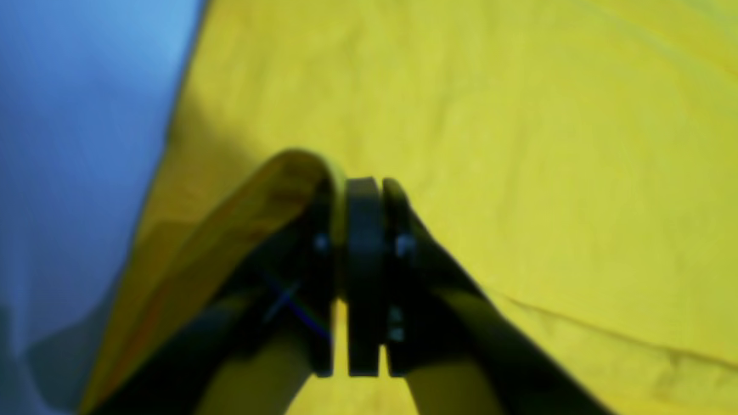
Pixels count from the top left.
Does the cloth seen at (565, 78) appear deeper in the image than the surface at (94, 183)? Yes.
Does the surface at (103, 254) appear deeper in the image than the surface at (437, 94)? No.
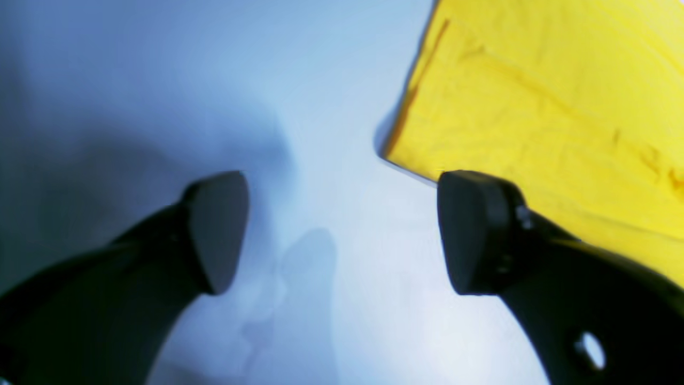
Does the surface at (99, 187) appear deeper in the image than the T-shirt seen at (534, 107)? No.
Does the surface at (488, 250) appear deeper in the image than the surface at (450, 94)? No.
